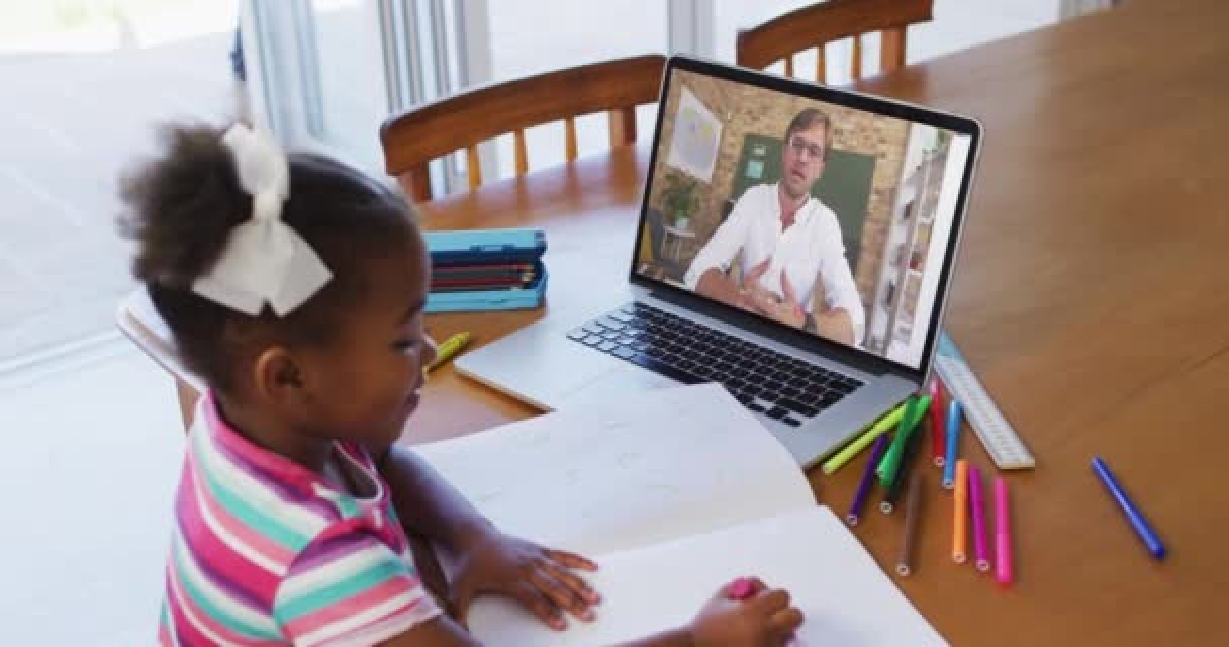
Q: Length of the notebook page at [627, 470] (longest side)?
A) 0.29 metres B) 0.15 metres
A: A
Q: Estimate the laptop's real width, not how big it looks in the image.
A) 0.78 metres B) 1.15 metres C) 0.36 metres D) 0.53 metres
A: C
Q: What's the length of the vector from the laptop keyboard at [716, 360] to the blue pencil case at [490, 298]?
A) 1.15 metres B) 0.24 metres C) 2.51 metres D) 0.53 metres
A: B
